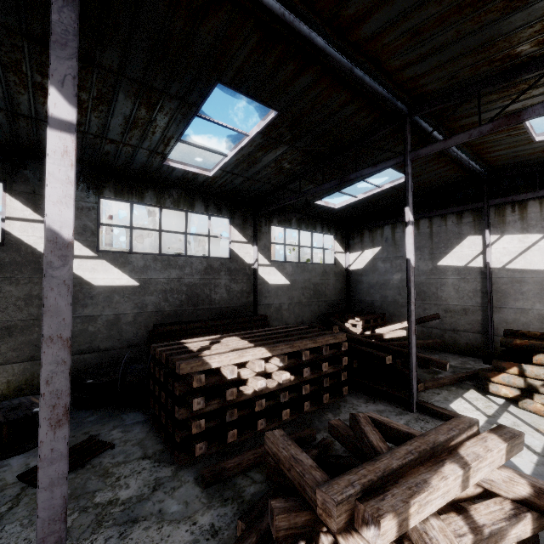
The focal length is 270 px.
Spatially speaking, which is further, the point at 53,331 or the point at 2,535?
the point at 2,535

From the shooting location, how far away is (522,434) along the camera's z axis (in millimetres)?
3311

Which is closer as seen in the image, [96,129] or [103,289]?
[96,129]

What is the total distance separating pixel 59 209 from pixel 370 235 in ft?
56.4

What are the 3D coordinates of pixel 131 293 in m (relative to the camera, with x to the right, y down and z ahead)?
(-5.47, 0.84, 10.57)

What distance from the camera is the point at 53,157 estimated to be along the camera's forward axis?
2.90m

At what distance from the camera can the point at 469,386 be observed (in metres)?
9.56

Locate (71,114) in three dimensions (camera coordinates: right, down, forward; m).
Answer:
(-2.21, -1.74, 3.01)

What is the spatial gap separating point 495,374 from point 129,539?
10.2m

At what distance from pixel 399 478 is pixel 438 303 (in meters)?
14.2

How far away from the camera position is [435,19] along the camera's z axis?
508cm

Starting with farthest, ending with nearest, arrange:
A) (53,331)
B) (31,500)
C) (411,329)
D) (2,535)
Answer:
(411,329) > (31,500) > (2,535) > (53,331)

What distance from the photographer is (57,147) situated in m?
2.92

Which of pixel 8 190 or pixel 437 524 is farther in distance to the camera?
pixel 8 190

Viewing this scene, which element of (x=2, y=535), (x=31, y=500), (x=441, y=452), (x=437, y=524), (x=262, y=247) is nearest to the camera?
(x=437, y=524)

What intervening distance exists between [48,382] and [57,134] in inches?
103

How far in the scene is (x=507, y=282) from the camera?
12.2 meters

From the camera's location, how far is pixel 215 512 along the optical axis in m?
4.34

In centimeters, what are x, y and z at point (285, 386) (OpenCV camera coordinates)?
(35, 303, 721)

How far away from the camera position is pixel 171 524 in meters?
4.13

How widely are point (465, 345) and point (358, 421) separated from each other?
41.8 ft

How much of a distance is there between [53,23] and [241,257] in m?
11.0

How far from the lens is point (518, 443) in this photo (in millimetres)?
3266
